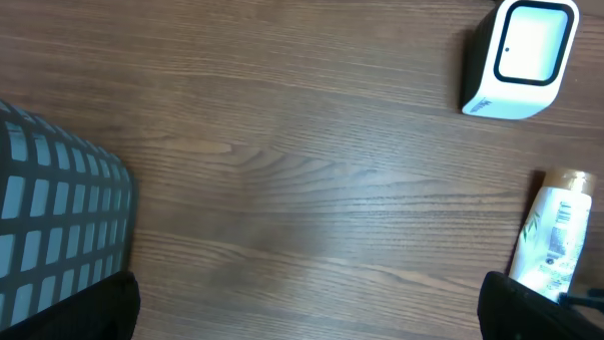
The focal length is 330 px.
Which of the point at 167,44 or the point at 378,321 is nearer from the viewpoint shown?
the point at 378,321

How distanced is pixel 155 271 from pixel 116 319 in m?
0.36

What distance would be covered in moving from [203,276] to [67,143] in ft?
0.71

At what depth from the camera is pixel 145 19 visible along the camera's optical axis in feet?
1.44

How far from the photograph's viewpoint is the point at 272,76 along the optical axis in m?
0.43

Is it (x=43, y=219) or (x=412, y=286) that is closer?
(x=43, y=219)

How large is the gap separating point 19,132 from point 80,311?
0.652ft

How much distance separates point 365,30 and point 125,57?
0.32 m

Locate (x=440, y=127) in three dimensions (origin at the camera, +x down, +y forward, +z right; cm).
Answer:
(-5.5, 42.2, 18.0)

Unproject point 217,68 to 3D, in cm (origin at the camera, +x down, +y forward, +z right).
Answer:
(-13.3, 43.1, -11.1)

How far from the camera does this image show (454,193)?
1.355 ft

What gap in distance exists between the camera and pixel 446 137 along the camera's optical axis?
421 millimetres

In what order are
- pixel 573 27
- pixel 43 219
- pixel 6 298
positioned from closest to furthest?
pixel 6 298 < pixel 43 219 < pixel 573 27

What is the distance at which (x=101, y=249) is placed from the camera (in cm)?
31.9

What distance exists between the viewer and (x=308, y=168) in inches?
16.41

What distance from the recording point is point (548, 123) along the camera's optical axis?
422 mm

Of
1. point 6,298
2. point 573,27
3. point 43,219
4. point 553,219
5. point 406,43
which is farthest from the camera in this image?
point 406,43

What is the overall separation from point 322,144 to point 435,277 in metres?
0.22

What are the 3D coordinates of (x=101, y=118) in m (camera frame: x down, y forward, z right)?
(-0.067, 0.425, -0.262)

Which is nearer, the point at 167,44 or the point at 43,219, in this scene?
the point at 43,219

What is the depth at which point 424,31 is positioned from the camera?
436 millimetres

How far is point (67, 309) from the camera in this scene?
0.232 ft

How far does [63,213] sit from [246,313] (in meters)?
0.24
